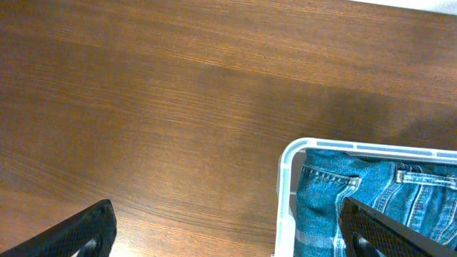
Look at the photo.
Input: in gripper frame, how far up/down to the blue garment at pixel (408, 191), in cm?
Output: The gripper's vertical error to the blue garment at pixel (408, 191), expressed in its own frame, is 11cm down.
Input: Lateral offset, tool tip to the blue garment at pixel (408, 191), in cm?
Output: 21cm right to line up with the blue garment at pixel (408, 191).
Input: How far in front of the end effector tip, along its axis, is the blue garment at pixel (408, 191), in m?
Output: The blue garment at pixel (408, 191) is 0.13m ahead.
